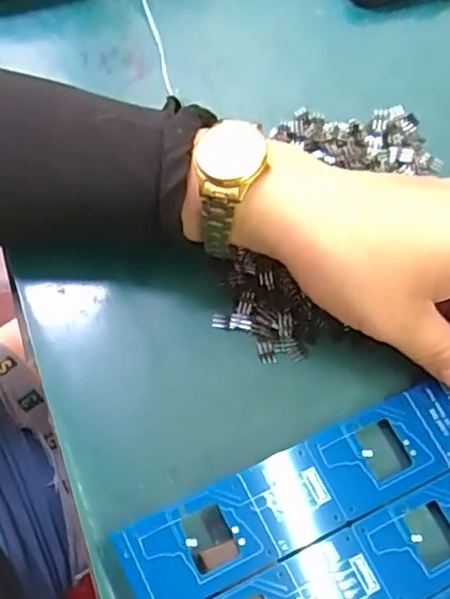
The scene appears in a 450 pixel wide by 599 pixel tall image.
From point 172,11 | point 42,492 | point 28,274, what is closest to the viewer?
point 28,274

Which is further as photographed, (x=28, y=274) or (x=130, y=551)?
(x=28, y=274)

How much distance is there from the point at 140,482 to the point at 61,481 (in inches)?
7.12

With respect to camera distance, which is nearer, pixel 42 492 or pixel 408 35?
pixel 408 35

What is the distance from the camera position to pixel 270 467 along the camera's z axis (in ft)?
0.82

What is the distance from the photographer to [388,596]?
23.9 centimetres

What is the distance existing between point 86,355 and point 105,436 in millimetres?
41

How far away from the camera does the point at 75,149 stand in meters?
0.26

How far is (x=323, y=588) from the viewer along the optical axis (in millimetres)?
234

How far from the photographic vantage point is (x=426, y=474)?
26.5 centimetres

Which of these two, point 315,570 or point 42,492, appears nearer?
point 315,570

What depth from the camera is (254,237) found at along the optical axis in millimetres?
247

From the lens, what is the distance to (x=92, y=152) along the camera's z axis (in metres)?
0.26

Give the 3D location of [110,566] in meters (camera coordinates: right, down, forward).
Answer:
(-0.051, 0.120, 0.243)

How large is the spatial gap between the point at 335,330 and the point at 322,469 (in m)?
0.07

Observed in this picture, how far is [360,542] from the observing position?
24.5 cm

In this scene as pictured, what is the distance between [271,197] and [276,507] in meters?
0.13

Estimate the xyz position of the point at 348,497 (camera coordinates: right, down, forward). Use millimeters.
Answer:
(53, 87, 253)

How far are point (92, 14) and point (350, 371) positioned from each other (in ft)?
0.84

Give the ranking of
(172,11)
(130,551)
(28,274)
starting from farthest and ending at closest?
(172,11) → (28,274) → (130,551)

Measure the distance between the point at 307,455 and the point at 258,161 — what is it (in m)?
0.13

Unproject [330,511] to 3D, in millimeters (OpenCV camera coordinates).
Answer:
(45, 92, 249)

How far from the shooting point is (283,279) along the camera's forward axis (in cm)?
29.1
